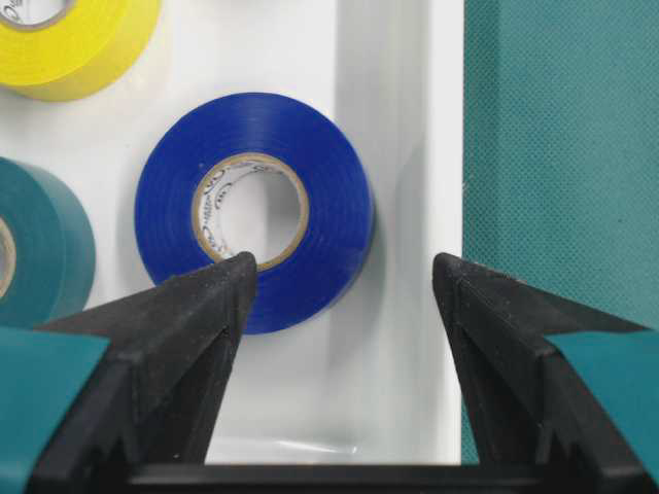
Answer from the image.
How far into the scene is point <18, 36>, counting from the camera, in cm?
About 21.9 cm from the camera.
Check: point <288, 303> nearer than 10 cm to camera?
No.
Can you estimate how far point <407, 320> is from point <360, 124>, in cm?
Around 6.9 cm.
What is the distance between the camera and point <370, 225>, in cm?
I'd estimate 19.8 cm.
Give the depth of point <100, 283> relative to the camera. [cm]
About 22.9 cm from the camera.
